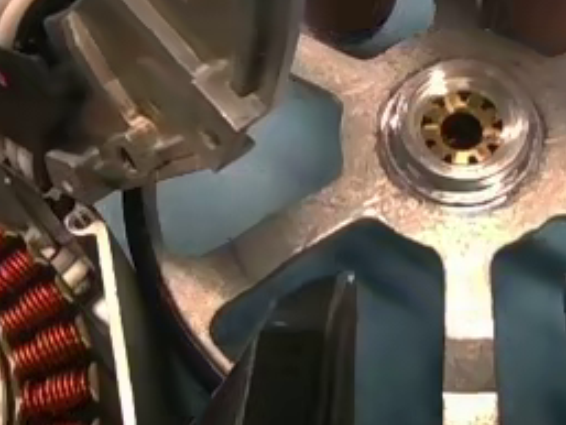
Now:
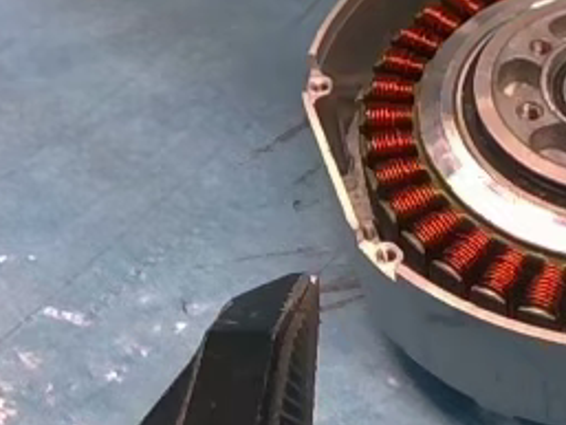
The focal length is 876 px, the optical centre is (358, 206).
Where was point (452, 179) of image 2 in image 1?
out of view
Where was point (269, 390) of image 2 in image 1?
on the gripper
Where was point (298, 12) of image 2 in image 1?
out of view
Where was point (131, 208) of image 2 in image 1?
out of view
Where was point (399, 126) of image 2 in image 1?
out of view
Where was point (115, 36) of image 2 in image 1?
out of view
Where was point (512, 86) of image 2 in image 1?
out of view
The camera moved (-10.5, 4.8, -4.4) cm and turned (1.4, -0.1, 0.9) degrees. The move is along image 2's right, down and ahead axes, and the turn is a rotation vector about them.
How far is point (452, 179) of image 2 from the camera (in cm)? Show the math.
Match in image 1: out of view, so can't triangulate
Estimated depth: about 12.7 cm
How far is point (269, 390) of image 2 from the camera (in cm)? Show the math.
Match in image 1: it moves with the camera, so can't triangulate
Estimated depth: about 7.2 cm
